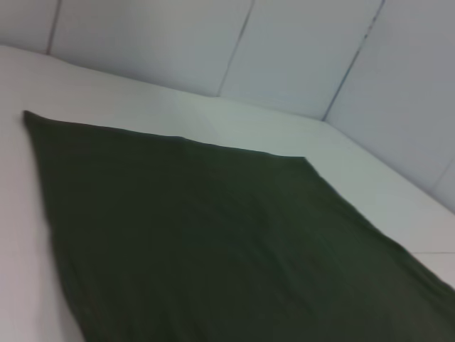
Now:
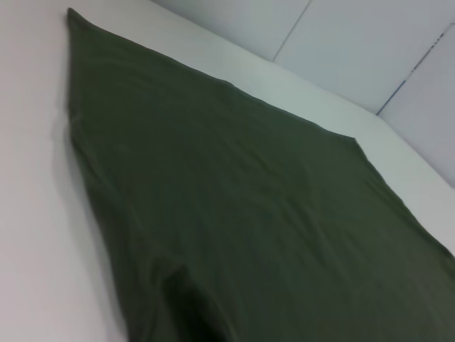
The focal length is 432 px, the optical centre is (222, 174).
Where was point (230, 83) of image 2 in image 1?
[182, 137]
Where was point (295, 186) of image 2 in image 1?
[257, 226]
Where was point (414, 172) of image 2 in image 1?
[364, 171]
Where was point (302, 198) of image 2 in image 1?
[265, 236]
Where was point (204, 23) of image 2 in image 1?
[147, 78]
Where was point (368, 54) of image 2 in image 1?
[302, 70]
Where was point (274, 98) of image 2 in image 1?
[225, 137]
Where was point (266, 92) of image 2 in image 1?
[216, 133]
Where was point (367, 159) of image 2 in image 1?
[319, 175]
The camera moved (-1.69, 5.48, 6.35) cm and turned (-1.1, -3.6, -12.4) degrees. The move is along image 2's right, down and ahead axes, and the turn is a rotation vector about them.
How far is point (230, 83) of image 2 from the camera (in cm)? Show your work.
Match in image 1: (182, 137)
Lens distortion: small
Corrected for the turn = (182, 137) rotated by (1.1, 3.6, 12.4) degrees = (219, 124)
Parallax in y = 124 - 83 = 41 px
Pixels from centre = 124 - 174 = -50 px
Depth = (focal length * move down - pixels from centre * move ahead) / parallax = (432 * 5.48 - (-50) * 6.35) / 41 = (2367.36 - (-317.5)) / 41 = 2684.86 / 41 = 65.5 cm
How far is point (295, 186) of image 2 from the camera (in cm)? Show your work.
Match in image 1: (257, 226)
Lens distortion: small
Corrected for the turn = (257, 226) rotated by (1.1, 3.6, 12.4) degrees = (273, 227)
Parallax in y = 227 - 186 = 41 px
Pixels from centre = 227 - 174 = 53 px
Depth = (focal length * move down - pixels from centre * move ahead) / parallax = (432 * 5.48 - 53 * 6.35) / 41 = (2367.36 - 336.55) / 41 = 2030.81 / 41 = 49.5 cm
